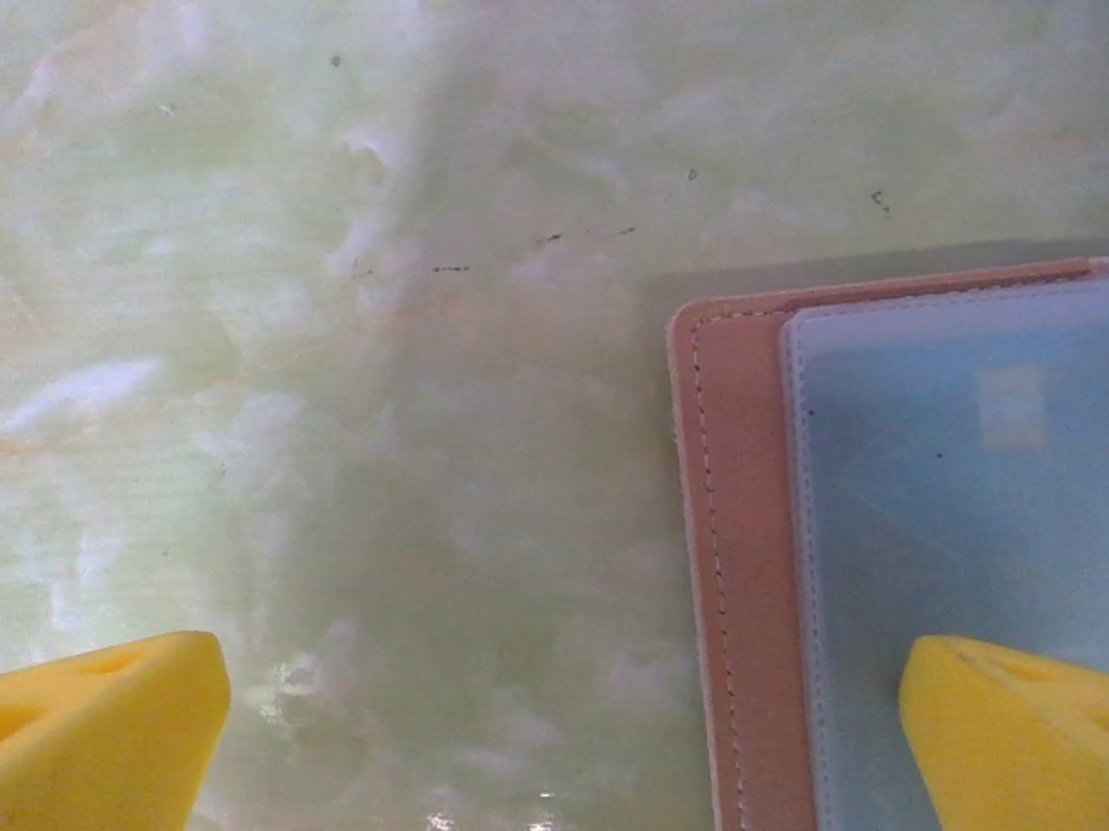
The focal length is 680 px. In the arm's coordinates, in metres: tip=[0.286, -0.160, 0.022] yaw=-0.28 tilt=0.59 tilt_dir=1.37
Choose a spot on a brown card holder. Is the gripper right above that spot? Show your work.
Brown card holder: pixel (725, 354)
Where the gripper would land: (566, 611)
Offset right in the picture ≈ 0.023 m
Offset up in the picture ≈ 0.039 m
Picture right, in the arm's axes = (cos(yaw), sin(yaw)) = (cos(-0.28), sin(-0.28)) = (0.961, -0.276)
Picture up, in the arm's axes = (-sin(yaw), cos(yaw)) = (0.276, 0.961)
Move = offset right × picture right + offset up × picture up = 0.023 × (0.961, -0.276) + 0.039 × (0.276, 0.961) = (0.033, 0.031) m
New position = tip + move = (0.286, -0.160) + (0.033, 0.031) = (0.319, -0.129) m
Length of the move = √(0.033² + 0.031²) = 0.045 m
Lined up (within 0.02 m)? 0.045 ≥ 0.02, so no
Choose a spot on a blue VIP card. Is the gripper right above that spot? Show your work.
Blue VIP card: pixel (948, 414)
Where the gripper would land: (566, 611)
Offset right in the picture ≈ 0.054 m
Offset up in the picture ≈ 0.030 m
Picture right, in the arm's axes = (cos(yaw), sin(yaw)) = (cos(-0.28), sin(-0.28)) = (0.961, -0.276)
Picture up, in the arm's axes = (-sin(yaw), cos(yaw)) = (0.276, 0.961)
Move = offset right × picture right + offset up × picture up = 0.054 × (0.961, -0.276) + 0.030 × (0.276, 0.961) = (0.060, 0.014) m
New position = tip + move = (0.286, -0.160) + (0.060, 0.014) = (0.346, -0.146) m
Length of the move = √(0.060² + 0.014²) = 0.062 m
Lined up (within 0.02 m)? 0.062 ≥ 0.02, so no
